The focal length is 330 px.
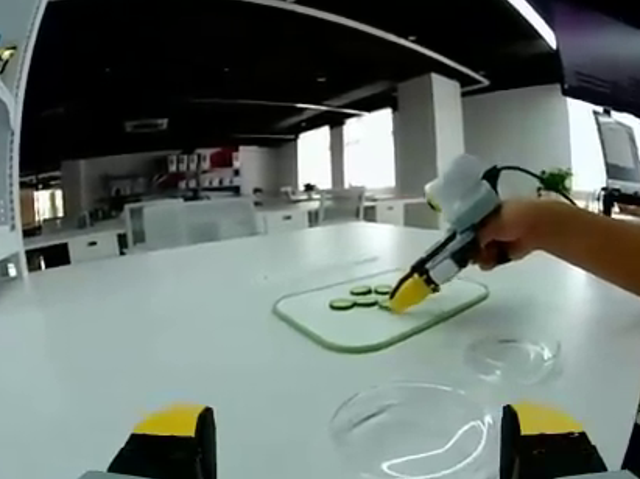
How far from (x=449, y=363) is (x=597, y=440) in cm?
16.1

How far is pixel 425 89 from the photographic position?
4.261 m

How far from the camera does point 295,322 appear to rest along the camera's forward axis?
0.389 meters

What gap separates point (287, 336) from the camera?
0.362m

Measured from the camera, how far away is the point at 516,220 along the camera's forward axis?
1.051 feet

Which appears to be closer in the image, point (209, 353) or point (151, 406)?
point (151, 406)

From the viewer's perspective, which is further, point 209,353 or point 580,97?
point 580,97

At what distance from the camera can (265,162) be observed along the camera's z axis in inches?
240.96

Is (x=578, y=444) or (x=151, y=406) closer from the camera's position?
(x=578, y=444)

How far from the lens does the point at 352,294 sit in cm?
47.8

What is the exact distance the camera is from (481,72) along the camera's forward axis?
4.044 meters

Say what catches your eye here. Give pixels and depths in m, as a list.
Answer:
- desk (81, 352): 0.307 m
- dish (416, 433): 0.189 m

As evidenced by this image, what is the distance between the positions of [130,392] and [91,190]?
6331 mm

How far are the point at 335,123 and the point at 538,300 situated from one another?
19.570 ft

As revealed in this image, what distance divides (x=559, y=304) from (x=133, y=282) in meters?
0.790

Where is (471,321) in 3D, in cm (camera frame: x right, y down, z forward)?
(18.2, 10.0, 36.2)

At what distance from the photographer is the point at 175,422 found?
0.279ft

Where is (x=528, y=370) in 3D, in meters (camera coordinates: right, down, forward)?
(0.184, 0.118, 0.234)
